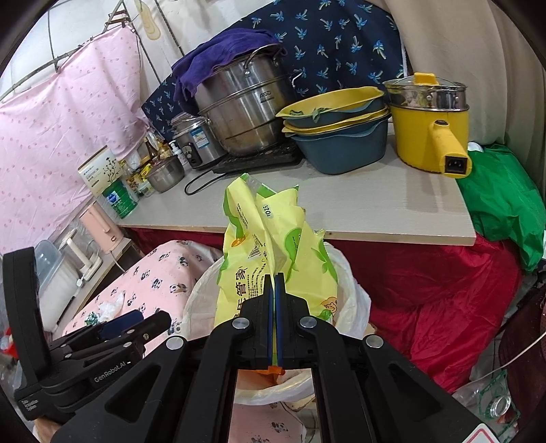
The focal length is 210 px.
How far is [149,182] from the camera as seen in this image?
823mm

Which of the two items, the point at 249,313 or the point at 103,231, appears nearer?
the point at 249,313

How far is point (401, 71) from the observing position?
0.382 meters

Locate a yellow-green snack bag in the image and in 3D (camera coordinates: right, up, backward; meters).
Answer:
[273,252], at (-0.001, -0.015, -0.134)

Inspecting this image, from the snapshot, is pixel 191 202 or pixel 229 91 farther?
pixel 191 202

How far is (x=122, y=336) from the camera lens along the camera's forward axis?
0.360ft

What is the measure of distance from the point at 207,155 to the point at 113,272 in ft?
2.115

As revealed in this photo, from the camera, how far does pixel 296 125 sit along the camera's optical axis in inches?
14.14

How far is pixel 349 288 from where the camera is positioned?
0.704 feet

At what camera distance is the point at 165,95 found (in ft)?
2.933

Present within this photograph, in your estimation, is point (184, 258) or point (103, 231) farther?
point (103, 231)

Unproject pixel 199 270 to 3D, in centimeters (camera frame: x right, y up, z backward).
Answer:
(-17.8, -9.6, -47.3)

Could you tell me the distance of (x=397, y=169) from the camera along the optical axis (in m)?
0.347

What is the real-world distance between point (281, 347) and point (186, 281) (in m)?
0.369

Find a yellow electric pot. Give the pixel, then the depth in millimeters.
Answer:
[427, 126], 245 millimeters

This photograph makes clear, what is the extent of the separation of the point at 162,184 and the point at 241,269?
0.848 m

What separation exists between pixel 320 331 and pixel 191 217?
1.621ft

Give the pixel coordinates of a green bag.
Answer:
[505,201]

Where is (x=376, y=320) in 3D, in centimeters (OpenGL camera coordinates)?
(33.7, -30.2, -59.2)

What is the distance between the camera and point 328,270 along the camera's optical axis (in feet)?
0.511
